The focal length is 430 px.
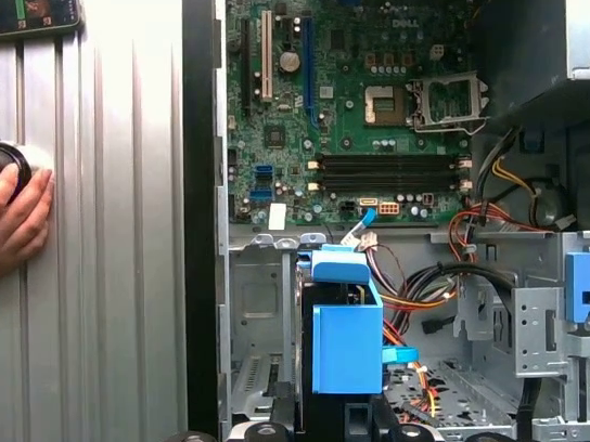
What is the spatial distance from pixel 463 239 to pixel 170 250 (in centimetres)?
29.5

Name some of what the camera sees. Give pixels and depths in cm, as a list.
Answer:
- disk (345, 337): 11.9 cm

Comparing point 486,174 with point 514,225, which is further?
point 486,174

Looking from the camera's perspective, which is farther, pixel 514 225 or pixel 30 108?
pixel 30 108

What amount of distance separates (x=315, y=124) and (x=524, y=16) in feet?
0.651

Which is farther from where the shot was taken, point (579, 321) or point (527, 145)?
point (527, 145)

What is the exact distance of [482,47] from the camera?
420mm

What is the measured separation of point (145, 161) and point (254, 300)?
18.2 cm

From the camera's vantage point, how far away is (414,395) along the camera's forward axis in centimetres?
35.8

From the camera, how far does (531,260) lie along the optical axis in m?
0.322

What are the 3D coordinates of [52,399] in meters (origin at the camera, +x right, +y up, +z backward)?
(-0.249, -0.184, -0.434)

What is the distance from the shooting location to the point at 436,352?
0.441 metres

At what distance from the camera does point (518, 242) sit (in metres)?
0.341

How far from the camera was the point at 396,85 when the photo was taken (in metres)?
0.434

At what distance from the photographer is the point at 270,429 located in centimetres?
10.7

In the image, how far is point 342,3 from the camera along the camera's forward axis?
43.8 centimetres

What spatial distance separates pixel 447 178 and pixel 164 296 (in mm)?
312

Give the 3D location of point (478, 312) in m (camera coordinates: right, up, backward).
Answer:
(0.169, -0.084, -0.387)
